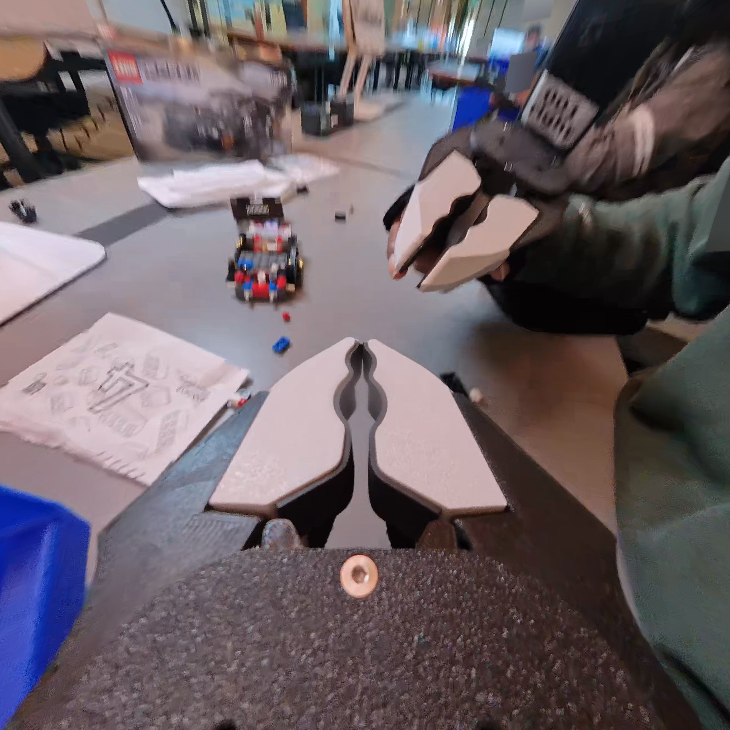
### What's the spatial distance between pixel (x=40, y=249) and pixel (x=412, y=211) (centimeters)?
38.6 cm

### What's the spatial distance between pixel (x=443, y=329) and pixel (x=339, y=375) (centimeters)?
23.3 cm

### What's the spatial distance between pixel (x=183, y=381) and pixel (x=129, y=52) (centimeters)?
50.0 cm

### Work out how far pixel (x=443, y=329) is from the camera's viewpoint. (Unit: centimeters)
31.3 cm

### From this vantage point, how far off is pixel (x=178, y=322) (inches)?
10.8 in

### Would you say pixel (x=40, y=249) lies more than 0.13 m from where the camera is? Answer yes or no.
yes

